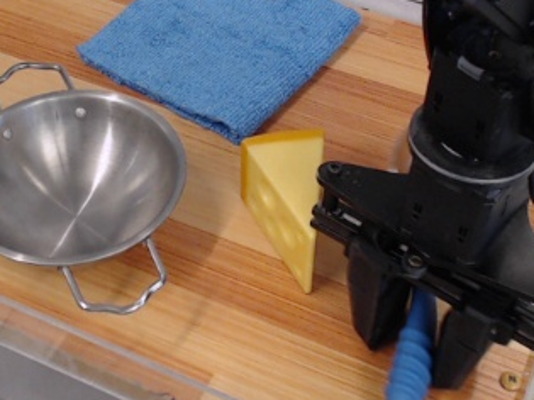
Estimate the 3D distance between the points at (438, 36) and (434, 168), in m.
0.041
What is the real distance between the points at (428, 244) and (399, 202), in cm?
2.2
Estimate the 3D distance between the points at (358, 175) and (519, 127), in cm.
7.8
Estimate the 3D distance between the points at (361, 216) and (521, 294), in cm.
6.9
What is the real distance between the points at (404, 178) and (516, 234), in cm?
4.3
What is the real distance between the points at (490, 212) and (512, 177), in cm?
2.0
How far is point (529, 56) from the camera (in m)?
0.299
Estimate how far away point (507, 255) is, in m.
0.347
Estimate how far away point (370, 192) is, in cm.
36.8
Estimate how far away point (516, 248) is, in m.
0.349
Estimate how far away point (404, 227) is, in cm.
35.1
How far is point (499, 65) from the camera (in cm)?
29.6
